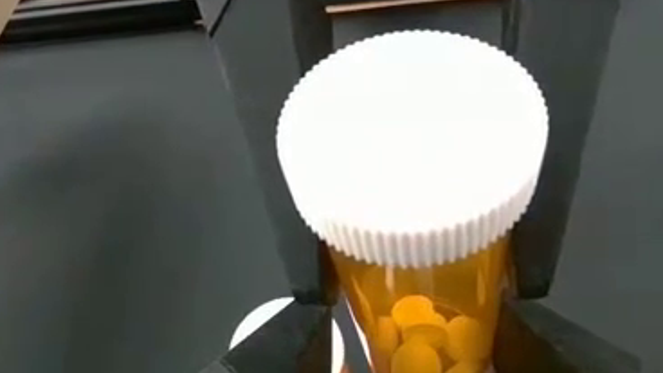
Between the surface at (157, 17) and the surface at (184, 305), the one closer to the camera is the surface at (184, 305).
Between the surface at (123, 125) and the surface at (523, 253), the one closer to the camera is the surface at (523, 253).
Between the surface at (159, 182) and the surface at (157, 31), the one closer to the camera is the surface at (159, 182).
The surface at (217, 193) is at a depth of 368 millimeters.
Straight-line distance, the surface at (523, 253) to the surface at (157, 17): 450 millimeters.
